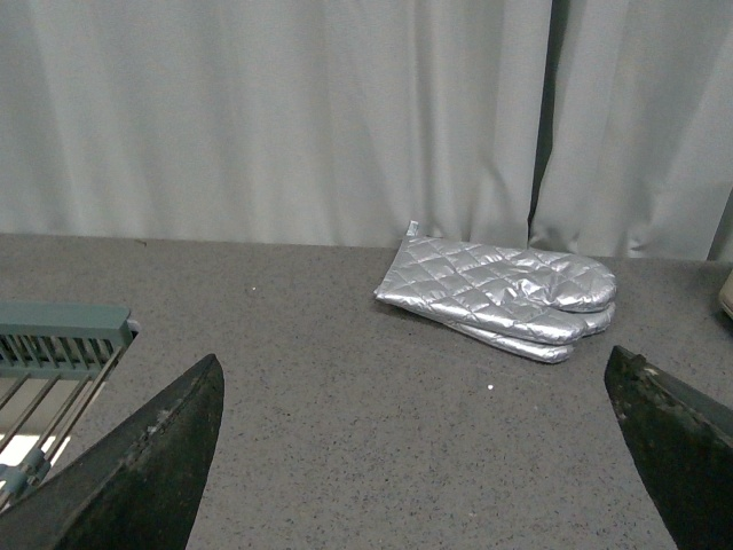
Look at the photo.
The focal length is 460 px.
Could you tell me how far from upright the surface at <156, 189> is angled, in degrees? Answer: 1°
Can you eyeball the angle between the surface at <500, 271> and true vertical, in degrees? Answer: 87°
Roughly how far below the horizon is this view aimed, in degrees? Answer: 33°
